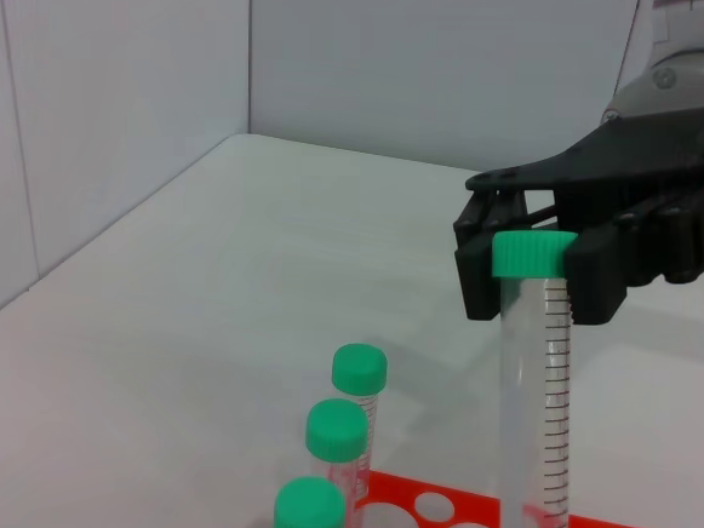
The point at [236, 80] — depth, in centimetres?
77.5 cm

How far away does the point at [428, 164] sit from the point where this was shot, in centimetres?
79.9 cm

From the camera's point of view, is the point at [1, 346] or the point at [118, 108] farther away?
the point at [118, 108]

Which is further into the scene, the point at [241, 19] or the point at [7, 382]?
the point at [241, 19]

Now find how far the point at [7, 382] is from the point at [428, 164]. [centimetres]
50.0 cm

